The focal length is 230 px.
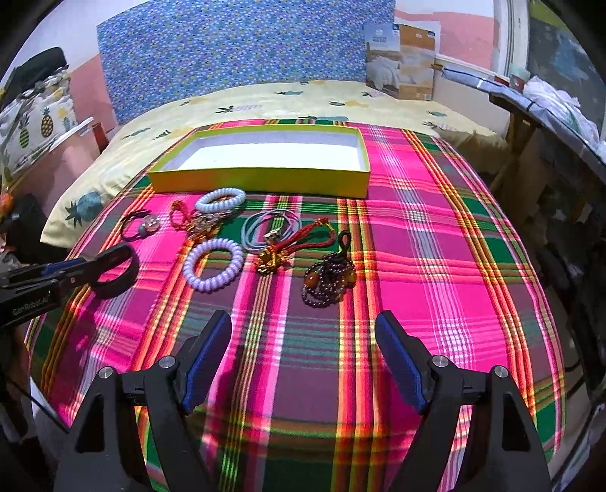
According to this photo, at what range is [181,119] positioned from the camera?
808 millimetres

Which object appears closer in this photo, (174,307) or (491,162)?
(174,307)

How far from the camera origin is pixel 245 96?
1.014 m

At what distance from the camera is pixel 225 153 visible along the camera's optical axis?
331 millimetres

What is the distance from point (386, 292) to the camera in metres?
0.166

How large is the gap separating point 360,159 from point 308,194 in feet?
0.342

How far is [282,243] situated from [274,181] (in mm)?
86

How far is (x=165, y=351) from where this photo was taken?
0.133 meters

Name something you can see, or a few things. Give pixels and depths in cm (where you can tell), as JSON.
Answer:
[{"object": "pale blue coil tie", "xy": [220, 199]}, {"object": "lilac coil tie", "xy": [212, 265]}, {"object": "shallow yellow box", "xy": [261, 182], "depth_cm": 24.2}, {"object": "bench", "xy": [436, 242], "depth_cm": 20.1}, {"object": "dark beaded bracelet", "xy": [330, 280]}, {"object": "carton", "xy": [402, 64]}]

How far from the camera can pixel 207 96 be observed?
1.046 meters

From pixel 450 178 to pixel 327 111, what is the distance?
647 millimetres

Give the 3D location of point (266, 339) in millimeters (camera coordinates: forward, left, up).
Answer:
(144, 23, -55)

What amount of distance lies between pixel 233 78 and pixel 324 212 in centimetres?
142.2

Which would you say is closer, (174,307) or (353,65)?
(174,307)

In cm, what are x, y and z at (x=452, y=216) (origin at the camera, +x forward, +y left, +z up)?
(22.6, -17.4, 4.3)

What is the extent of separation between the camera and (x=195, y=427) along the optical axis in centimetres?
10.0

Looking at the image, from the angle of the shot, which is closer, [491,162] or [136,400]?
[136,400]

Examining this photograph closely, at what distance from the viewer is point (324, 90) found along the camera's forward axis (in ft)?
3.547
